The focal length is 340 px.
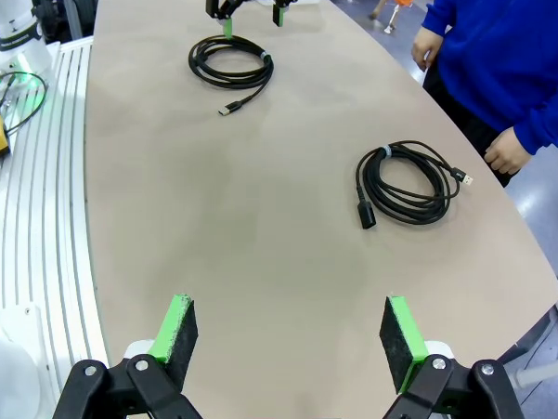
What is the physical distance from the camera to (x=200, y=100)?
1.569 feet

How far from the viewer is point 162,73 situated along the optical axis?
0.508 metres

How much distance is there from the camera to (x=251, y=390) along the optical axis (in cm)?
27.9

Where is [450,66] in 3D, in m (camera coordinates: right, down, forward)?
(0.446, -0.375, 0.739)

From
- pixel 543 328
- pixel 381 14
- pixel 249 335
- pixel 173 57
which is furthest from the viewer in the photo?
pixel 381 14

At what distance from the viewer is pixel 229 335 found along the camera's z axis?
305 mm

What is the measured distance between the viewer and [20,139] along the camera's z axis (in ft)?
1.901

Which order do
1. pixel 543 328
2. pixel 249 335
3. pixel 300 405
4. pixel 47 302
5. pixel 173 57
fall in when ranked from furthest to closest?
pixel 543 328 > pixel 173 57 > pixel 47 302 > pixel 249 335 > pixel 300 405

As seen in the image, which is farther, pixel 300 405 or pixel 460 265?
pixel 460 265

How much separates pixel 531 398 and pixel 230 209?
1.693 m

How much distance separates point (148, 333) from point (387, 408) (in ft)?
0.817

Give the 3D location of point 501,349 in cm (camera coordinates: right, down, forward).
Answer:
(27.7, 17.1, 32.4)

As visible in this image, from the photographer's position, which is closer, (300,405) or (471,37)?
(300,405)

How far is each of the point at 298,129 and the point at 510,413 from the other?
440 millimetres

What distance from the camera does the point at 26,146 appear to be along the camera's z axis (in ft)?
1.876

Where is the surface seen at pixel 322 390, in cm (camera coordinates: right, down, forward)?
(4.2, 17.2, 28.6)

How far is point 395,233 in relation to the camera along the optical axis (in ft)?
1.295

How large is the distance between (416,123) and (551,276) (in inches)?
13.46

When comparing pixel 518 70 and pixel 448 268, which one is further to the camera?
pixel 518 70

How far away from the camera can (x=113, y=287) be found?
1.022 ft

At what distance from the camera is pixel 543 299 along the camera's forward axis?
0.369m

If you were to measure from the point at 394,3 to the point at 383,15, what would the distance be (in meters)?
0.371

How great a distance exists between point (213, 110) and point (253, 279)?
0.262 metres
